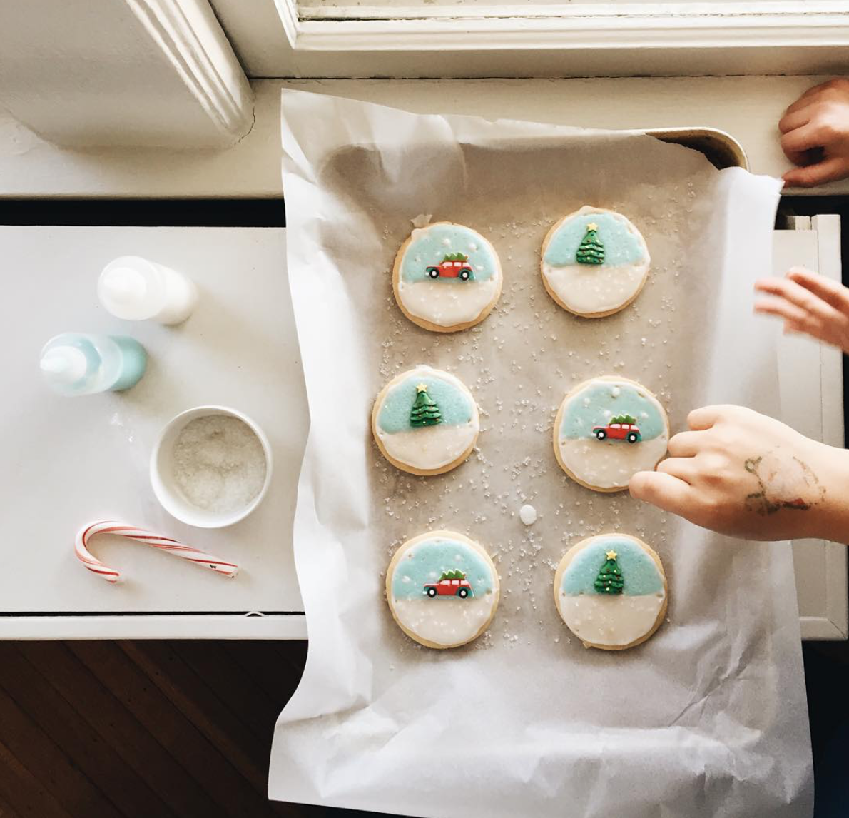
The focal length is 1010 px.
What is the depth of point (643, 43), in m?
0.702
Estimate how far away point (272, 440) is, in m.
0.715
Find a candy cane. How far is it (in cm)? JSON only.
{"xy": [142, 539], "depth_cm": 70.3}
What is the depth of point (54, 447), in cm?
72.0
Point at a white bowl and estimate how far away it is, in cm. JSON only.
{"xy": [174, 491], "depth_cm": 70.6}
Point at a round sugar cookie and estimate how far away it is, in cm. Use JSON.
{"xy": [442, 589], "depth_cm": 72.0}
